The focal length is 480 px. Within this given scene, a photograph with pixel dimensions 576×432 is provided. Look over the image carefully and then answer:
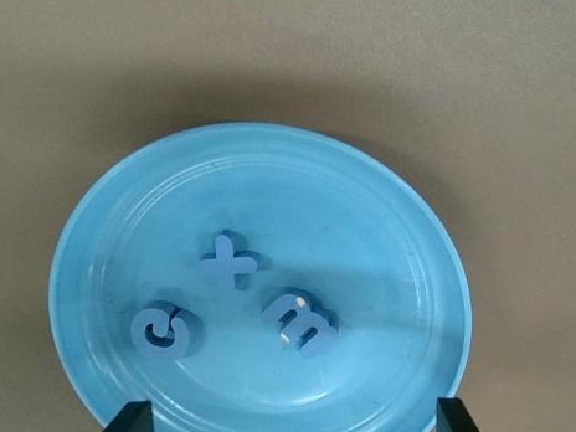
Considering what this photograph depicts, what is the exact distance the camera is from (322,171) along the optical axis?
213mm

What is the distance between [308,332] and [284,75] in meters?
0.125

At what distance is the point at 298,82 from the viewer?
0.214 meters

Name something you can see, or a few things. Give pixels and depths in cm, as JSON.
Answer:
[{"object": "glossy blue plate", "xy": [425, 250], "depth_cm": 21.6}]

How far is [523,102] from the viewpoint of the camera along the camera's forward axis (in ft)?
0.673

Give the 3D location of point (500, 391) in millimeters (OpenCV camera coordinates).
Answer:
(115, 95, 247)

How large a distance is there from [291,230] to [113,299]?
9.6cm

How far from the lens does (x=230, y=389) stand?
258mm

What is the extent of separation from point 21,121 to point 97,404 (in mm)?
142

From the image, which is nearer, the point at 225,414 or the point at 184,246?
the point at 184,246

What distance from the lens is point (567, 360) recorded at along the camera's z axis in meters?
0.238

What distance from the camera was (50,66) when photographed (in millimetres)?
223

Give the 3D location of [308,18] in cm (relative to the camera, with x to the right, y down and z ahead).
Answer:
(0.9, -8.4, 20.6)

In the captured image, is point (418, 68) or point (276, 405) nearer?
point (418, 68)

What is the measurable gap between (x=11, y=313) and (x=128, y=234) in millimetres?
89

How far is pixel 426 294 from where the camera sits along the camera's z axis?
22.5 centimetres

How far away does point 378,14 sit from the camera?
7.95 inches

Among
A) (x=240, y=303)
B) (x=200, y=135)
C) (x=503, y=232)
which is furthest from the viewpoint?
(x=240, y=303)
